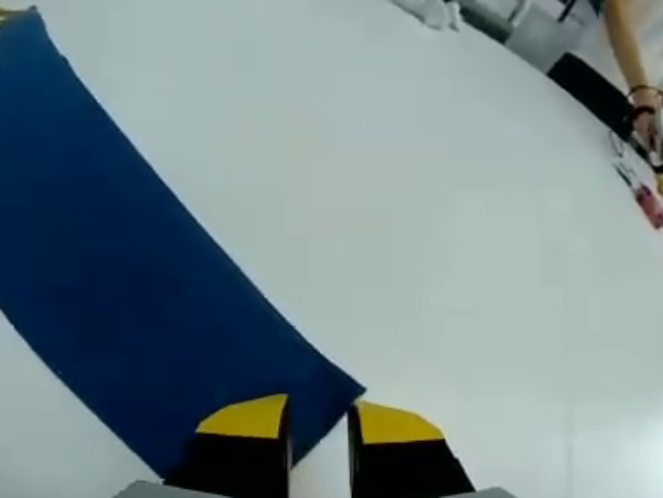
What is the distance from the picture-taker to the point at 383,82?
354mm

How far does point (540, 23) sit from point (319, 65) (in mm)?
1709

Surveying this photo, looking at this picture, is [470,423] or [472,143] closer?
[470,423]

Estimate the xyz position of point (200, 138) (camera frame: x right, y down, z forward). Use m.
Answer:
(-0.083, -0.071, 0.218)

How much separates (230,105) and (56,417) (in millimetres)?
226

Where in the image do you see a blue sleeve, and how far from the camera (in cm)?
[101, 249], 15.1 cm

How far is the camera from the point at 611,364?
0.247 metres

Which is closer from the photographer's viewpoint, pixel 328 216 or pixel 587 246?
pixel 328 216

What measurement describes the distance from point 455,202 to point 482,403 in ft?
0.504

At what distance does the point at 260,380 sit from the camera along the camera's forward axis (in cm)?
14.8

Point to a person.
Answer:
[641, 6]

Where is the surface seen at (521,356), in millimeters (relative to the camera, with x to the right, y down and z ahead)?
(125, 71, 214)

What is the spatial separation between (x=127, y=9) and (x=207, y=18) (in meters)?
0.092

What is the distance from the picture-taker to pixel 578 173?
45.2 centimetres

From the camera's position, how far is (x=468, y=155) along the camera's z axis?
0.330 m

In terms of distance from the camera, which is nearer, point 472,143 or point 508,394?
point 508,394

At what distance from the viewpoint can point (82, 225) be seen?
0.153m

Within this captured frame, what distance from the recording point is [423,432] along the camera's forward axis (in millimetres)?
89

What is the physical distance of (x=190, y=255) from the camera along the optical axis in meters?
0.168
